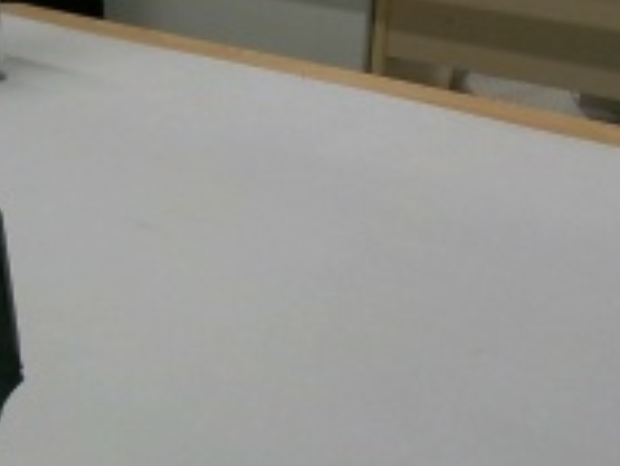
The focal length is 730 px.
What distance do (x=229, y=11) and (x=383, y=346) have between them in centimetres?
154.9

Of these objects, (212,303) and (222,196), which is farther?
(222,196)

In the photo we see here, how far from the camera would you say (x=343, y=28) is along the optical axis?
1.57 meters

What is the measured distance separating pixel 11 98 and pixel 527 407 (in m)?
0.36

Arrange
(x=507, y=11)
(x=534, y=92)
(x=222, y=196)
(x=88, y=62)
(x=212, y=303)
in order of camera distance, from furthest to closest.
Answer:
(x=534, y=92) → (x=507, y=11) → (x=88, y=62) → (x=222, y=196) → (x=212, y=303)

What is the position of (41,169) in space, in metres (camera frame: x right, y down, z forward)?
(-0.135, -0.032, 0.361)

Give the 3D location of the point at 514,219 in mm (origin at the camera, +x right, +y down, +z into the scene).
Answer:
(94, -7, 337)

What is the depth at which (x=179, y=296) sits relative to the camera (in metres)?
0.27

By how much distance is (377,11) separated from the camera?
5.059ft

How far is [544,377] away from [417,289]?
0.196 feet

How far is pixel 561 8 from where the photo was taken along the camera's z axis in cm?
138.1

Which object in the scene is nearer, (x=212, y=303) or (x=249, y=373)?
(x=249, y=373)

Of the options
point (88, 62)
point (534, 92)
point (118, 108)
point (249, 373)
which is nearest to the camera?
point (249, 373)

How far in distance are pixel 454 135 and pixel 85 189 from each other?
0.21 meters

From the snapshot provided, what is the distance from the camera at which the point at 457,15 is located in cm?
148.3

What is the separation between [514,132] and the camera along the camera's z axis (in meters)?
0.43

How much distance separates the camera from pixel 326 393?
234 mm

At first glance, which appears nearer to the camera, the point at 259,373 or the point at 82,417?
the point at 82,417

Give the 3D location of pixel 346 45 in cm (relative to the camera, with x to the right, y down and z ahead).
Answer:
(8.1, -41.5, 158.6)

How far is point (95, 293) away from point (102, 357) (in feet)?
0.12

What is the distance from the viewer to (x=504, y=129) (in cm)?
43.4

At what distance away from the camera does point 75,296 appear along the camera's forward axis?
10.67 inches

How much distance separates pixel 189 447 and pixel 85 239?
12.7cm
